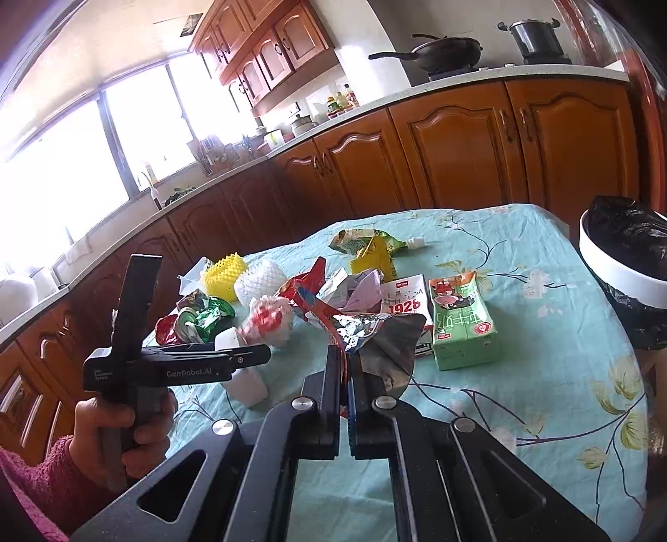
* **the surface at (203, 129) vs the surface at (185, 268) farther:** surface at (203, 129)
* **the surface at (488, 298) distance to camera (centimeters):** 22.6
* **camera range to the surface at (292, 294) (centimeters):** 33.1
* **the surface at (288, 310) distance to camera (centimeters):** 29.0
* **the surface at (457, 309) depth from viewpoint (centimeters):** 19.6
